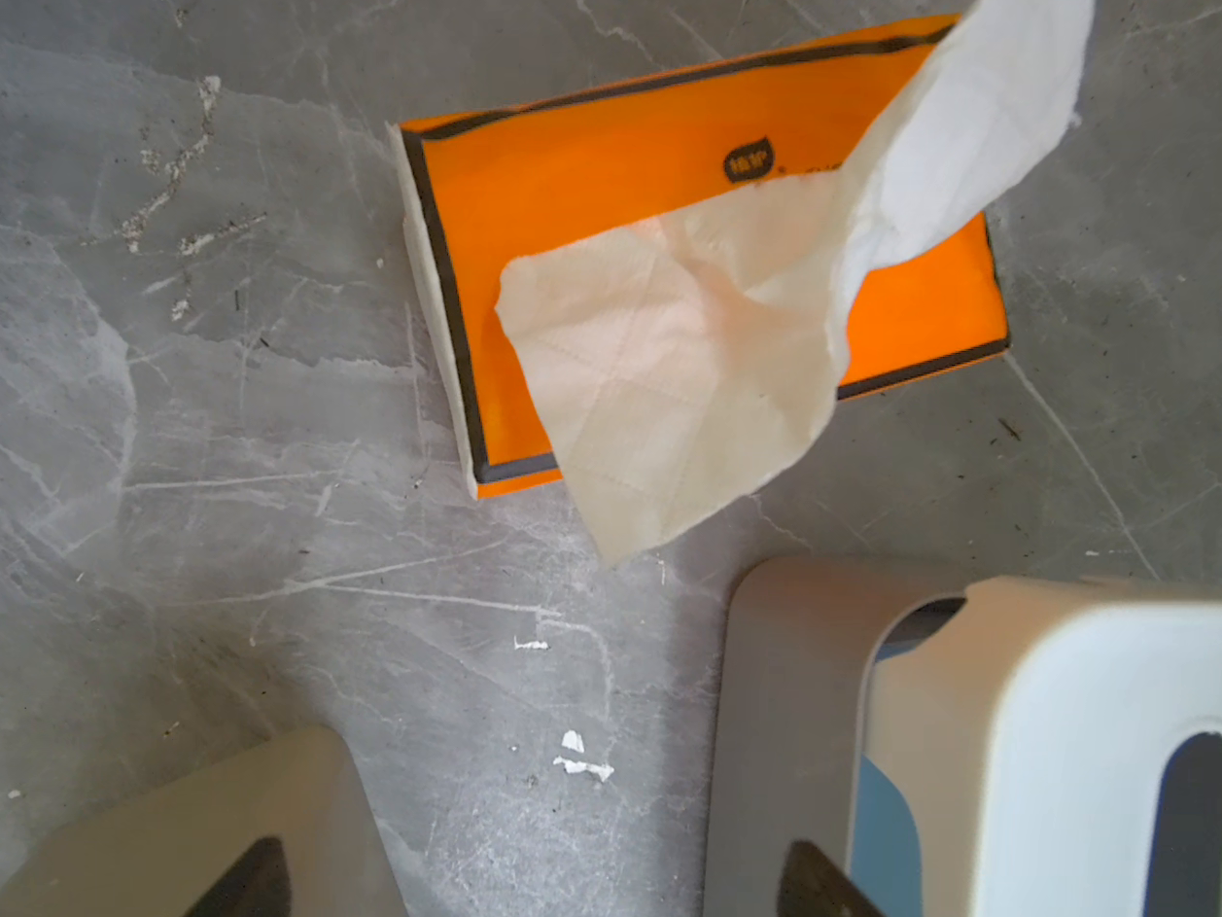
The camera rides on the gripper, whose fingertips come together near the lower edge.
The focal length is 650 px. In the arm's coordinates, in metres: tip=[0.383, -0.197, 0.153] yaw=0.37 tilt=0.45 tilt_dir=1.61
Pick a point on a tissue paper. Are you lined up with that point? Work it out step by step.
Tissue paper: pixel (671, 325)
Spot straight below the gripper: (462, 637)
Gap right in the image ~ 0.037 m
Gap up in the image ~ 0.085 m
Image right, in the arm's axes = (cos(yaw), sin(yaw)) = (cos(0.37), sin(0.37)) = (0.932, 0.362)
Image up, in the arm's axes = (-sin(yaw), cos(yaw)) = (-0.362, 0.932)
Move = gap right * image right + gap up * image up = 0.037 * (0.932, 0.362) + 0.085 * (-0.362, 0.932) = (0.004, 0.093) m
Goal = tip + move = (0.383, -0.197) + (0.004, 0.093) = (0.387, -0.104) m
Distance to move = sqrt(0.004**2 + 0.093**2) = 0.093 m
Lined up (within 0.02 m)? 0.093 >= 0.02, so no
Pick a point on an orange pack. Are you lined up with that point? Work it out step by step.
Orange pack: pixel (522, 179)
Spot straight below the gripper: (462, 637)
Gap right in the image ~ 0.009 m
Gap up in the image ~ 0.121 m
Image right, in the arm's axes = (cos(yaw), sin(yaw)) = (cos(0.37), sin(0.37)) = (0.932, 0.362)
Image up, in the arm's axes = (-sin(yaw), cos(yaw)) = (-0.362, 0.932)
Move = gap right * image right + gap up * image up = 0.009 * (0.932, 0.362) + 0.121 * (-0.362, 0.932) = (-0.035, 0.116) m
Goal = tip + move = (0.383, -0.197) + (-0.035, 0.116) = (0.348, -0.081) m
Distance to move = sqrt((-0.035)**2 + 0.116**2) = 0.121 m
Lined up (within 0.02 m)? 0.121 >= 0.02, so no
